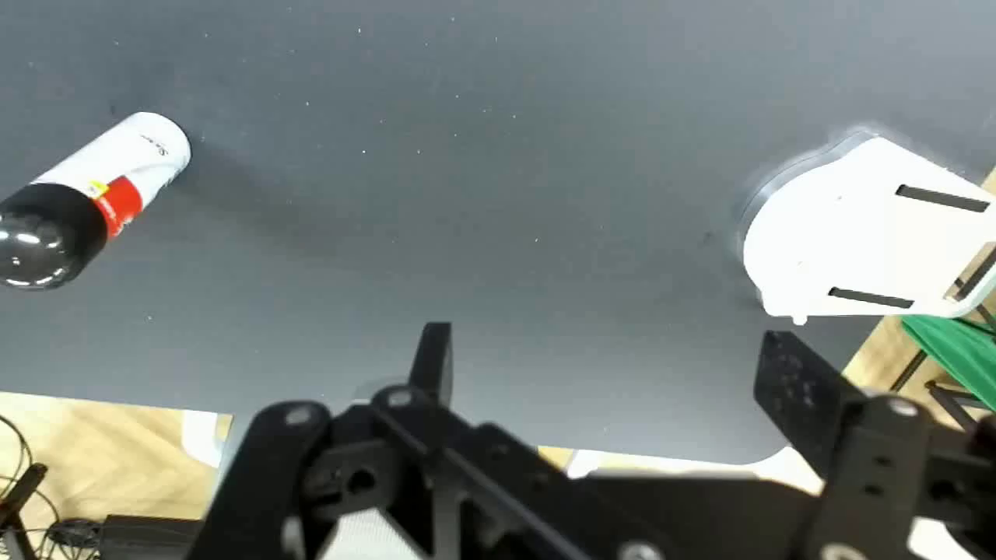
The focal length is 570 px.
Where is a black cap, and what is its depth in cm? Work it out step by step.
Position in the image: (53, 228)
Opposite edges: (53, 184), (53, 287)
Size in pixels = 287 - 184 = 103 px
Real size ~ 6.2 cm
Depth = focal length * real size / size in pixels = 570 * 6.2 / 103 = 34.3 cm
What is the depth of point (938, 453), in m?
0.11
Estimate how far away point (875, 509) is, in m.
0.08
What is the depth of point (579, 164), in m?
0.50
